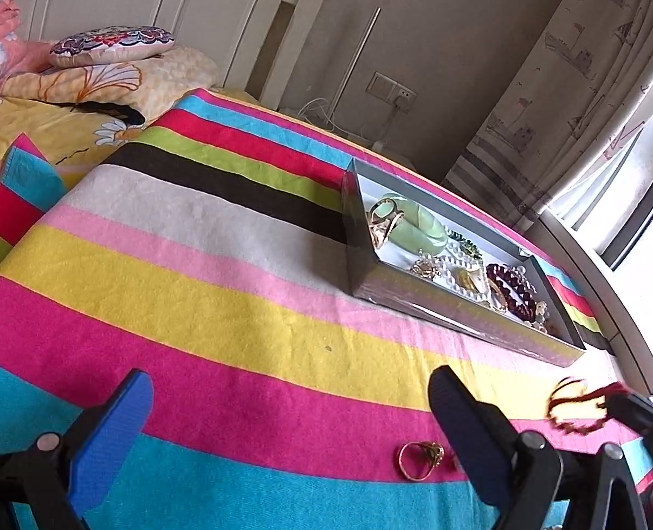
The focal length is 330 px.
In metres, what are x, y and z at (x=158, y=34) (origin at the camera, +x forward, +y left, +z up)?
(0.686, 0.447, 0.661)

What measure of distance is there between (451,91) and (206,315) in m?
1.22

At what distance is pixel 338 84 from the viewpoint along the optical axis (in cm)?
102.6

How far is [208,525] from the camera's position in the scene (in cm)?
8.7

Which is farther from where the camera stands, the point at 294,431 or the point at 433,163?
the point at 433,163

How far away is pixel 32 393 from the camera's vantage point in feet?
0.28

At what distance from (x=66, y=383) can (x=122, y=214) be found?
0.12 m

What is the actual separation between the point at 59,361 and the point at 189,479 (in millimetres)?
73

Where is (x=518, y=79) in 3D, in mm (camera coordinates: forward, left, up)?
(808, -621, 584)

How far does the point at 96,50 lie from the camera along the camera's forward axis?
0.54 metres

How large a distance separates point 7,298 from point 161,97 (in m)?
0.72

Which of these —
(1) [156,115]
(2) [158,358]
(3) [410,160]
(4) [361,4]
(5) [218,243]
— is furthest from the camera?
(3) [410,160]

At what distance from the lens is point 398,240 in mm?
284

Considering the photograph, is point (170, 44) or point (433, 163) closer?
point (170, 44)

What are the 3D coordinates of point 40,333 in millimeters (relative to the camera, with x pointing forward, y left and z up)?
(104, 123, -29)

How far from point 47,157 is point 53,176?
18.4cm

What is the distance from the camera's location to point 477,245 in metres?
0.39

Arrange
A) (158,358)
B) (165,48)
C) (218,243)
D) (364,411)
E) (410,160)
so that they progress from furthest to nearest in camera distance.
(410,160) > (165,48) > (218,243) > (364,411) > (158,358)

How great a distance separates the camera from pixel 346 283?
22.2cm

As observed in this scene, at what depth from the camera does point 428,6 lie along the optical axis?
0.84 meters

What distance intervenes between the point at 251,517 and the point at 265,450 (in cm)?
3.0

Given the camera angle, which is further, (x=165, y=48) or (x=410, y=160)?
(x=410, y=160)

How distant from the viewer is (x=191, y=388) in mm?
125
